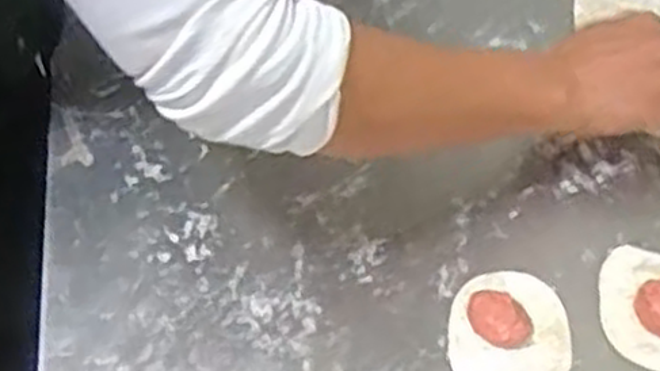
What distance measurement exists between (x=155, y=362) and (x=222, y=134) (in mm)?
165

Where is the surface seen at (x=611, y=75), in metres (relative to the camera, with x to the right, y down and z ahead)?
(0.179, -0.071, 0.637)

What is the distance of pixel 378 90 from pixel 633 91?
0.642 ft

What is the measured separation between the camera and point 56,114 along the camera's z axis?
0.73 meters

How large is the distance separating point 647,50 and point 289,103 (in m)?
0.27

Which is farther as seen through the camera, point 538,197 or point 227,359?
point 538,197

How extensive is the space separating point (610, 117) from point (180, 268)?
0.30 m

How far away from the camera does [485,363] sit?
0.60m

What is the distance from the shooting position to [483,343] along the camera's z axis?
0.61 m

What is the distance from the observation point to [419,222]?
26.22 inches

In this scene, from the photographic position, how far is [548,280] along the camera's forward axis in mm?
637

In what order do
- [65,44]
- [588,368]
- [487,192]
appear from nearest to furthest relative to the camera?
[588,368]
[487,192]
[65,44]

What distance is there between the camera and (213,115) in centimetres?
51.5

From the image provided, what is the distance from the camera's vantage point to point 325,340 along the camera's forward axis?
0.61 m

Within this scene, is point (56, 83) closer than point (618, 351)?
No

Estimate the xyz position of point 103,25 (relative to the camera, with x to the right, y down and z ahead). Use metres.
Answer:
(-0.111, -0.079, 0.482)

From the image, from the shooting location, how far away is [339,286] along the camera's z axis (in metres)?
0.64

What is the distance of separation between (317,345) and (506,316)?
0.376ft

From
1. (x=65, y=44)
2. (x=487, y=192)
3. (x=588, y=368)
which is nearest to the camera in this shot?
(x=588, y=368)

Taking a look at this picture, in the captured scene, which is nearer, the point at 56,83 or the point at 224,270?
the point at 224,270

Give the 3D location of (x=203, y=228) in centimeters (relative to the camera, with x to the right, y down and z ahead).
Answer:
(-8.5, 2.9, 66.6)

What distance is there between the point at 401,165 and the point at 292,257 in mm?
105

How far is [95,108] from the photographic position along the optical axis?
2.401 feet
